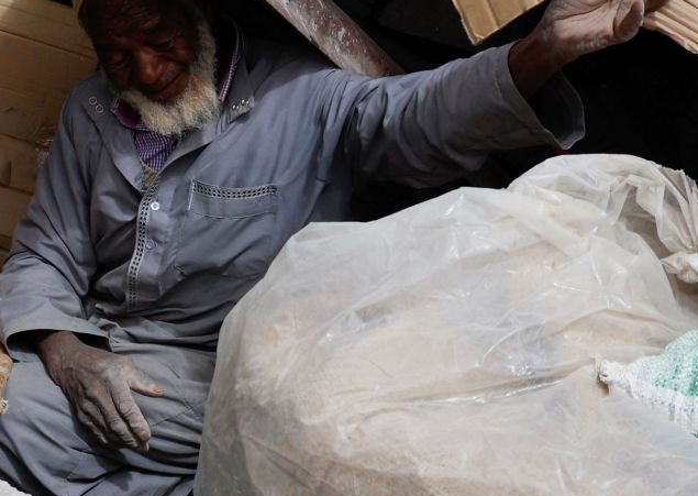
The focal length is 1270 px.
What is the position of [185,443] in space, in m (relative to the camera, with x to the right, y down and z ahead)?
(-0.37, 0.45, 3.10)

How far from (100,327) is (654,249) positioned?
159 centimetres

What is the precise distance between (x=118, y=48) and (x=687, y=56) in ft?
4.87

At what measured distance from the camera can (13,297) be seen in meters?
3.10

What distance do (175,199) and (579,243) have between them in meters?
1.30

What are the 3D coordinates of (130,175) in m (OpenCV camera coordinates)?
(-0.50, -0.17, 3.03)

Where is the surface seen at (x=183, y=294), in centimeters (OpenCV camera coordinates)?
(-38, 10, 308)

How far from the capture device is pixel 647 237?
208 cm

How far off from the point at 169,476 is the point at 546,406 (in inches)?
62.3

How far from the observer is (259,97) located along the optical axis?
2981 mm

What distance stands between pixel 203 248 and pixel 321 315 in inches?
43.5

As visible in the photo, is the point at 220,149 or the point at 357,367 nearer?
the point at 357,367

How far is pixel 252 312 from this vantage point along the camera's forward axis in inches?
79.4

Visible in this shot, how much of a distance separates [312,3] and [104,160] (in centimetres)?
61

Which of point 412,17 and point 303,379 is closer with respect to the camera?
point 303,379

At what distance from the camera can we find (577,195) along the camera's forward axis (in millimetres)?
2060

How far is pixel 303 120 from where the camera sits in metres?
2.93

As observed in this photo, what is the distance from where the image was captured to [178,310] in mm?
3107

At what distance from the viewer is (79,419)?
121 inches

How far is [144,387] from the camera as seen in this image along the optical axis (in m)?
3.02
